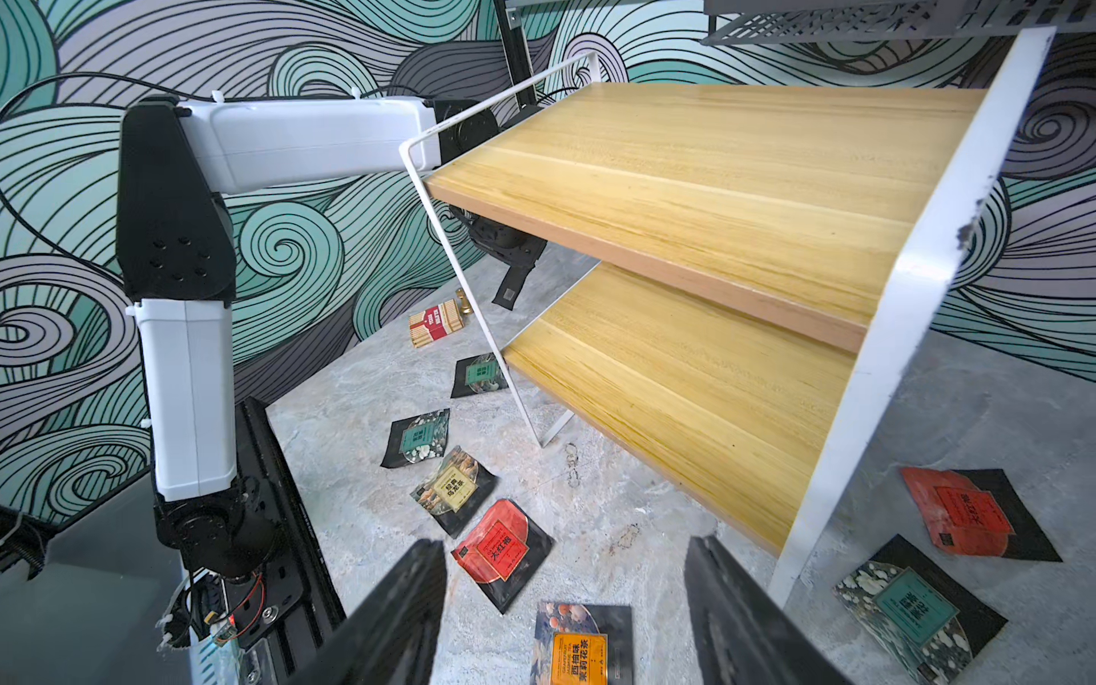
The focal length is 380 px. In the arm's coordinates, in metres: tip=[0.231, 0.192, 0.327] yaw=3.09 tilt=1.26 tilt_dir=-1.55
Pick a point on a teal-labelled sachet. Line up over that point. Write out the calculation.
Teal-labelled sachet: pixel (917, 606)
Where the gripper would land: below the picture
Gap right in the picture ~ 0.234 m
Gap up in the picture ~ 0.051 m
Picture right, in the arm's axes = (cos(yaw), sin(yaw)) = (cos(3.09), sin(3.09)) = (-0.999, 0.052)
Picture up, in the arm's axes = (-sin(yaw), cos(yaw)) = (-0.052, -0.999)
Move = gap right * picture right + gap up * picture up = 0.234 * (-0.999, 0.052) + 0.051 * (-0.052, -0.999) = (-0.236, -0.039) m
Goal = tip + move = (0.231, 0.192) + (-0.236, -0.039) = (-0.005, 0.153) m
Length of the move = sqrt((-0.236)**2 + (-0.039)**2) = 0.239 m
Already lined up (within 0.02 m)? 0.239 >= 0.02, so no
